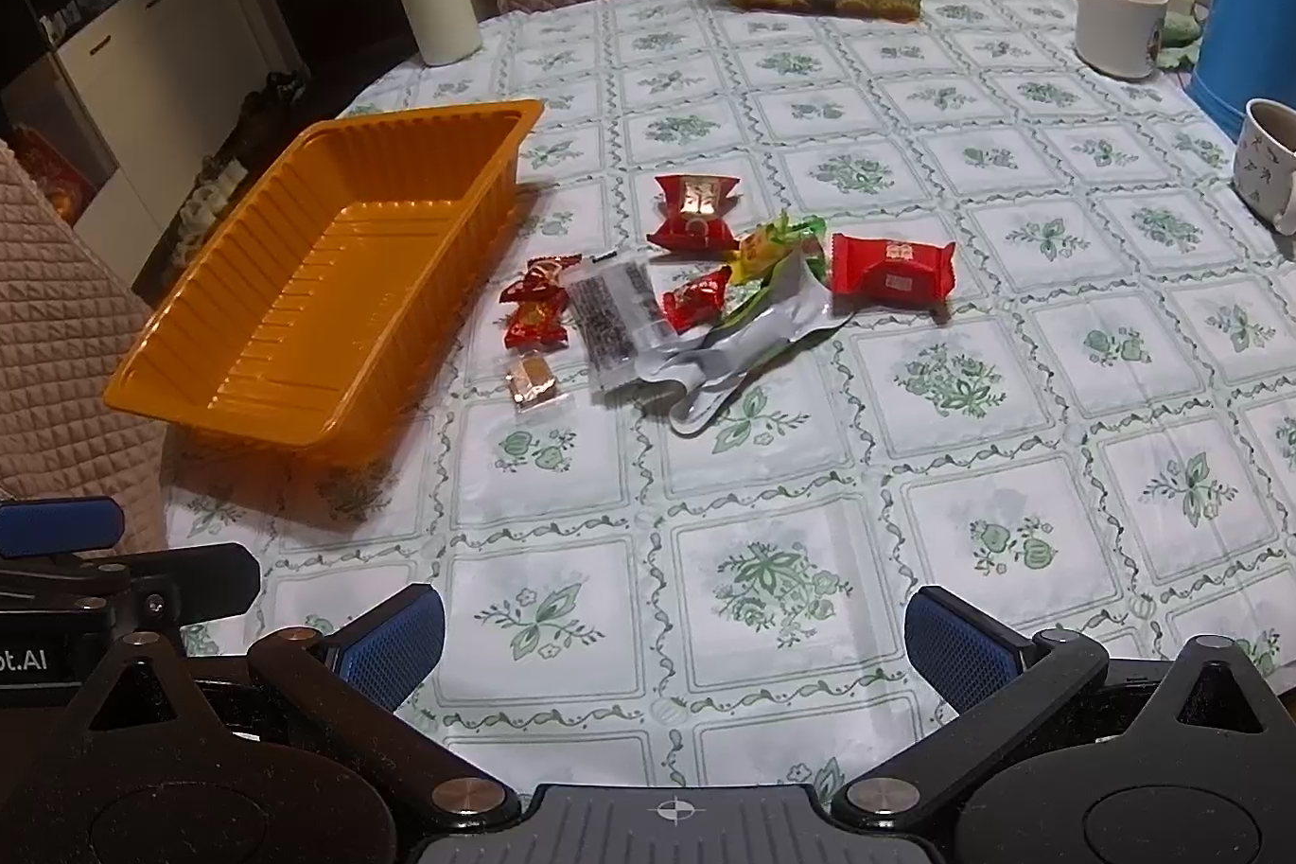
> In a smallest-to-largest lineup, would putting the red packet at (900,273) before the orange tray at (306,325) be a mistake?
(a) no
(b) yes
a
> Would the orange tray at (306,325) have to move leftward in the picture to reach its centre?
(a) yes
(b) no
b
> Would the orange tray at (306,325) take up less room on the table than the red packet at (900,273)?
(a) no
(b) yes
a
